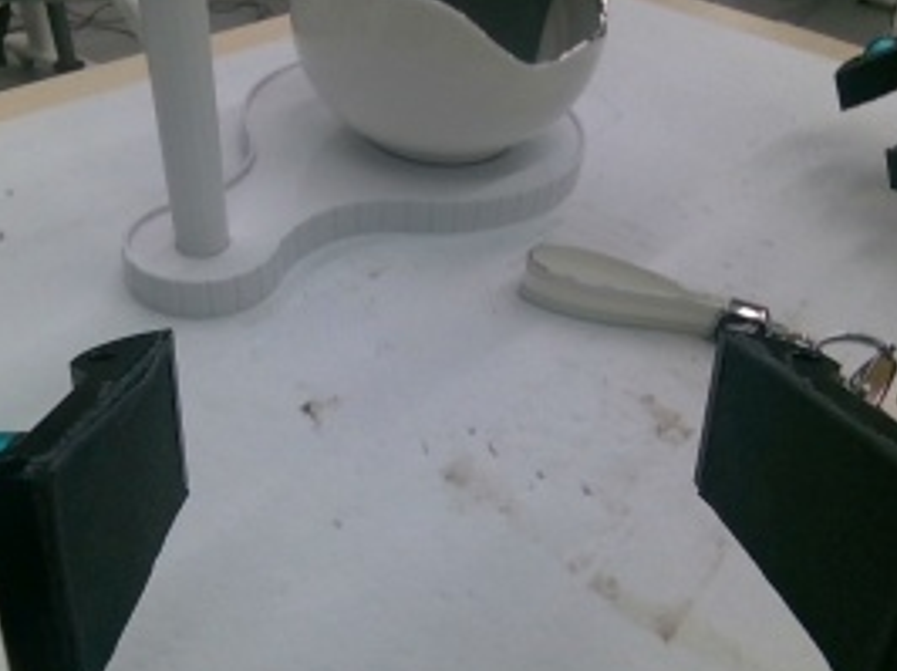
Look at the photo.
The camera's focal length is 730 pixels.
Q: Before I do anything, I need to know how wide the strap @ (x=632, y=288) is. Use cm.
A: 2.3 cm
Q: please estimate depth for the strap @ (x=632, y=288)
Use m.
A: 0.269 m
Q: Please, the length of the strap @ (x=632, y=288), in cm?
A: 7.1 cm
